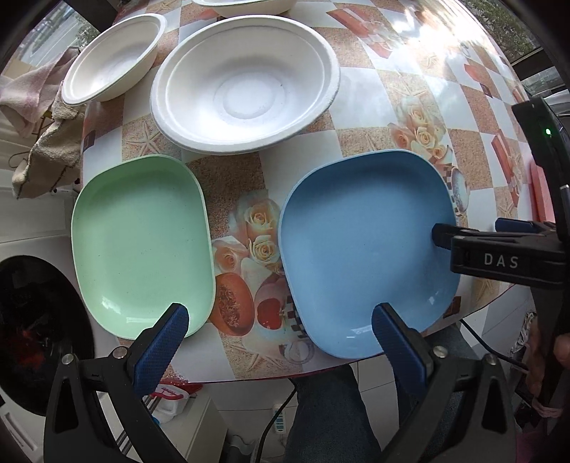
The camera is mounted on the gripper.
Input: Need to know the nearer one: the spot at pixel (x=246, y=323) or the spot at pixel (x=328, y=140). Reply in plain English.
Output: The spot at pixel (x=328, y=140), by the look of it.
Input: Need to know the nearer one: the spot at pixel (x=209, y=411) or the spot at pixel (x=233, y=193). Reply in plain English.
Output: The spot at pixel (x=233, y=193), by the look of it.
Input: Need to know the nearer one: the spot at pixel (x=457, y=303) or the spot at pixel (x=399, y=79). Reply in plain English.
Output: The spot at pixel (x=399, y=79), by the look of it.
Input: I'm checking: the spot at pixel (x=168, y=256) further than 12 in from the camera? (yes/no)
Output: no
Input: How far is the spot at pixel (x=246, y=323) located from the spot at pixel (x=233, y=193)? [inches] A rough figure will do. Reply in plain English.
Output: 4 in
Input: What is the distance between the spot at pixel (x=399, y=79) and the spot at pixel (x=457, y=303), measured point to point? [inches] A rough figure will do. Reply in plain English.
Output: Roughly 8 in in a straight line.
